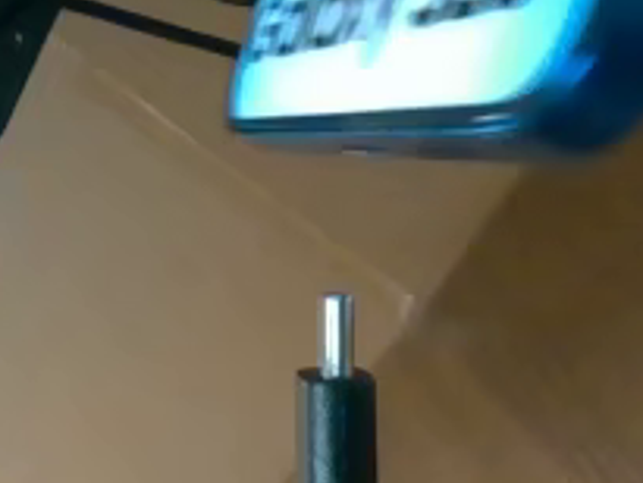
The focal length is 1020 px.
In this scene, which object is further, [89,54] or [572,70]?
[89,54]

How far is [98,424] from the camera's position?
0.904m

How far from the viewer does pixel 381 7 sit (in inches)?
3.65

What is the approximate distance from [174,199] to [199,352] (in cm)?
14.1

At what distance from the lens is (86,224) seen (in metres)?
0.861

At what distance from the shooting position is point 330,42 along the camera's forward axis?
102 mm

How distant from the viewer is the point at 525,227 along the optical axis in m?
0.877

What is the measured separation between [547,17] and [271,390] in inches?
34.82

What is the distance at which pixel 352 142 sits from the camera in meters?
0.094

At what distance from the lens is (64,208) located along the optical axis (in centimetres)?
85.4

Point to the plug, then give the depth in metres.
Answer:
(340, 431), 0.099 metres

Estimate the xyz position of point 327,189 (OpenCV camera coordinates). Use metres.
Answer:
(0.007, -0.047, 0.905)

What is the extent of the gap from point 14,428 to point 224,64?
36.0 cm

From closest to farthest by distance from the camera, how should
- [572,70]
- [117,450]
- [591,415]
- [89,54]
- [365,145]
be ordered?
[572,70] < [365,145] < [591,415] < [89,54] < [117,450]

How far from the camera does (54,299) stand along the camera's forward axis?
0.869 metres

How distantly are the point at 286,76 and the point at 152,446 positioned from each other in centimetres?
84.8

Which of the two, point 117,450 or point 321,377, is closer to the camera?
point 321,377

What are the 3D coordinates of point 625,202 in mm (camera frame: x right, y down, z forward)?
(235, -31, 778)
